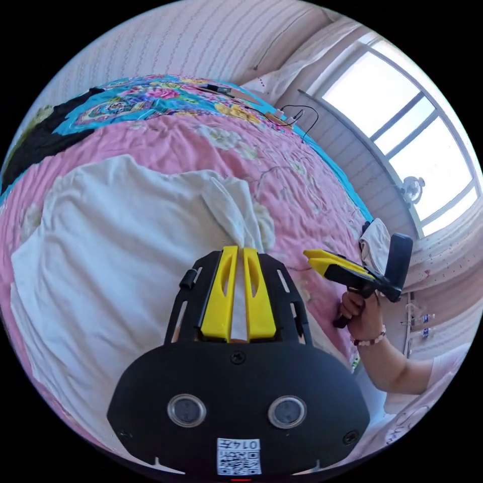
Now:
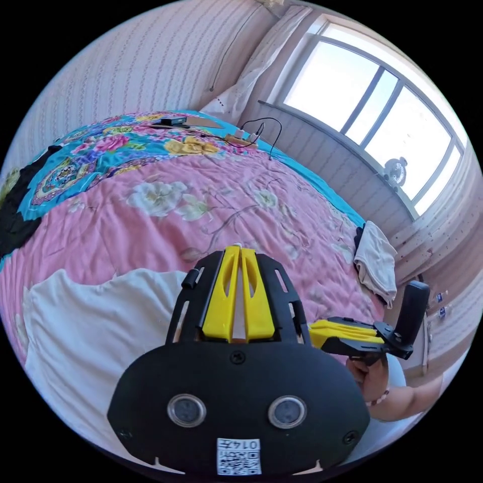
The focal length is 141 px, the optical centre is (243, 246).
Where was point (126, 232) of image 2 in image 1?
[194, 150]
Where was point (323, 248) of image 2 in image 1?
[337, 218]
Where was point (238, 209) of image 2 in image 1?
[279, 165]
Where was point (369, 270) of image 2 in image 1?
[370, 252]
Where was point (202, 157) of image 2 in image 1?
[248, 123]
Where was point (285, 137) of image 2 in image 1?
[318, 128]
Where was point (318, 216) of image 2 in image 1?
[336, 197]
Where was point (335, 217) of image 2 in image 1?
[350, 205]
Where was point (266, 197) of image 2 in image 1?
[298, 166]
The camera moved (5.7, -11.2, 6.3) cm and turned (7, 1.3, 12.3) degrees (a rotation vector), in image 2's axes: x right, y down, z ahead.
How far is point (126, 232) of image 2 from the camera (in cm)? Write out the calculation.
Match in image 1: (194, 150)
Lens distortion: too large to triangulate
Estimated depth ≈ 18.9 cm
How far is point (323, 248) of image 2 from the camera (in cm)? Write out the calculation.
Match in image 1: (337, 218)
Lens distortion: too large to triangulate
Estimated depth ≈ 36.3 cm
